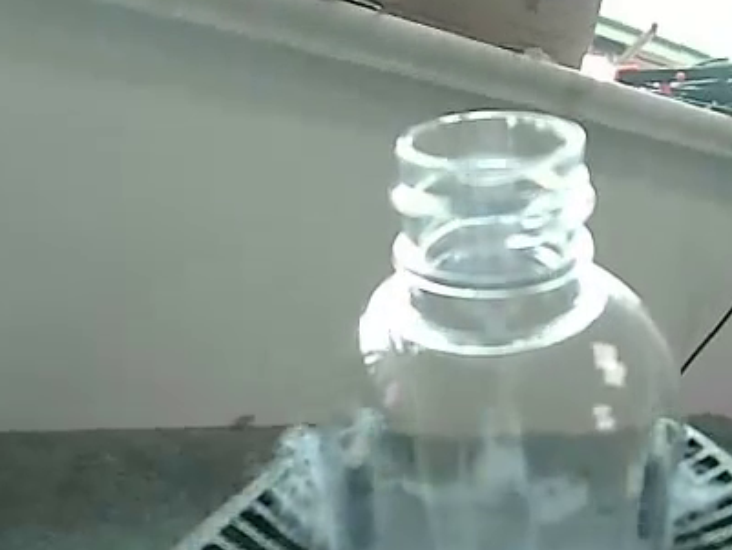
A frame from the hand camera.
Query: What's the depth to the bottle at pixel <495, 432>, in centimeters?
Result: 9.9 cm
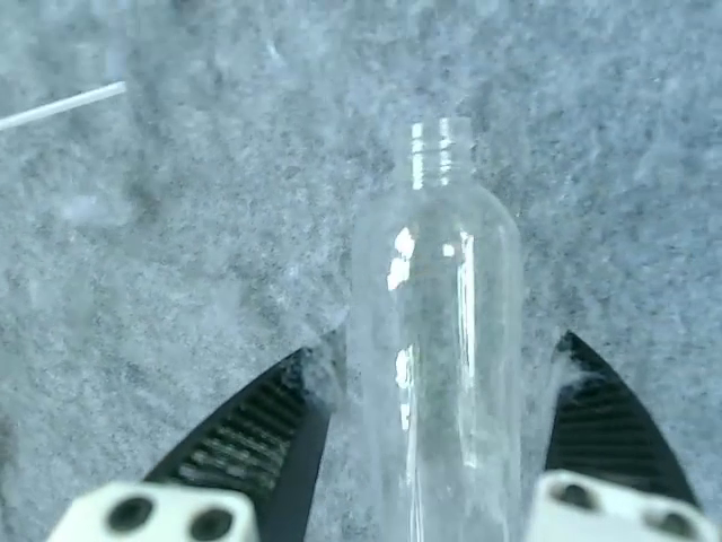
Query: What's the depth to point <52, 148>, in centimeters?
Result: 16.0 cm
